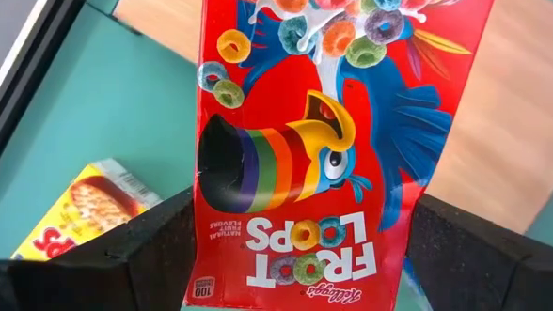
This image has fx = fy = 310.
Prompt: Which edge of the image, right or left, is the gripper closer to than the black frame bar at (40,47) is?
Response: right

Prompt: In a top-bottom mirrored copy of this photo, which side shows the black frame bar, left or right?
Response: left

